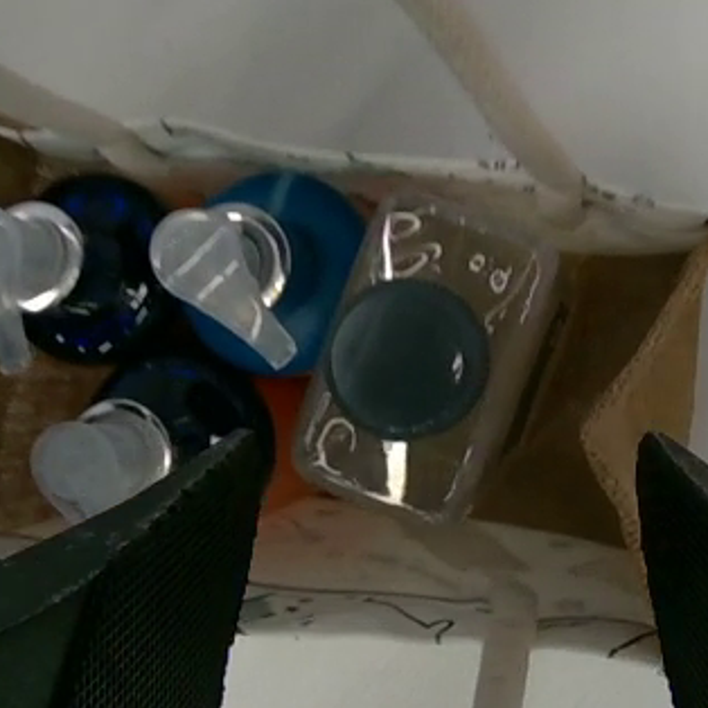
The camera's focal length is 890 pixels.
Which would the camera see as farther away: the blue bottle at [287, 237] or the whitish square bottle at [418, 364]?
the blue bottle
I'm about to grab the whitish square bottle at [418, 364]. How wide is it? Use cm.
4.6 cm
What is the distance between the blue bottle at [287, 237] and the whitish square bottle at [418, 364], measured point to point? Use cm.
6.0 cm
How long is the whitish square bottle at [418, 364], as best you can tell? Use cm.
7.2 cm
